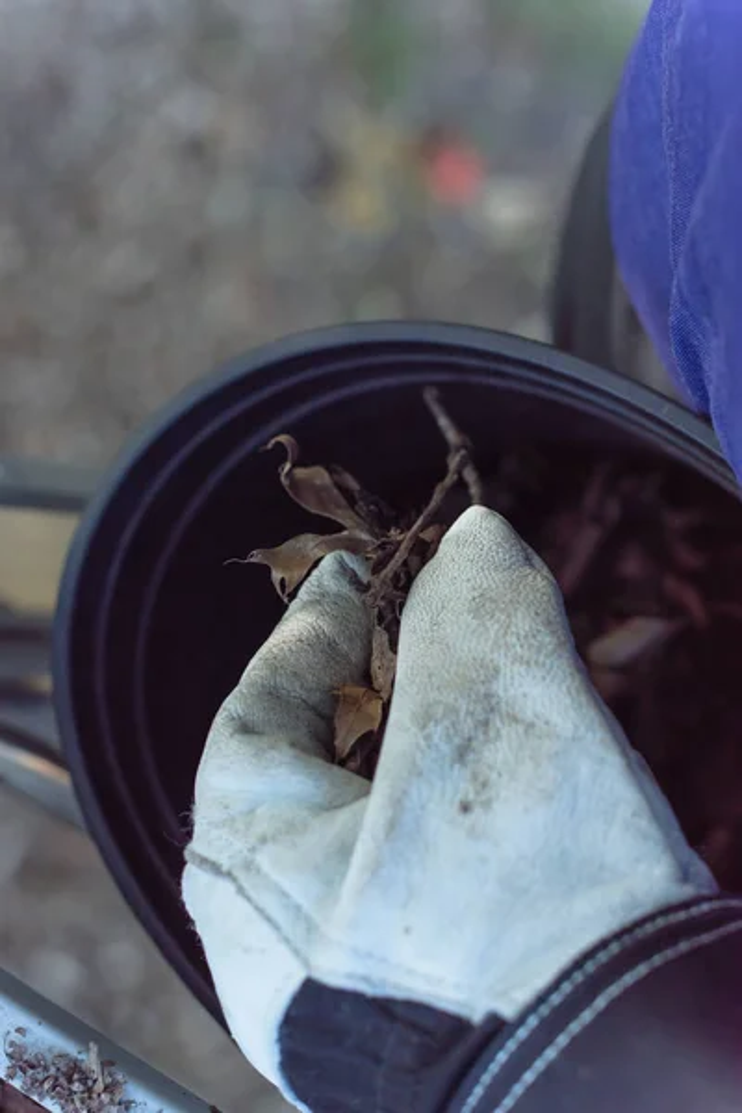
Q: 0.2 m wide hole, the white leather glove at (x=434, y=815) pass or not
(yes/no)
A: yes
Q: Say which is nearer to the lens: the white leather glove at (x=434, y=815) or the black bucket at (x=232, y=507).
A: the white leather glove
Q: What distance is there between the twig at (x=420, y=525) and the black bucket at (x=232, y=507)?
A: 0.074 m
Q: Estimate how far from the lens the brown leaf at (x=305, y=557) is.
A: 0.475 m
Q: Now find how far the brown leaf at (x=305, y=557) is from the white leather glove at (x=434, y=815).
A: 0.110 m
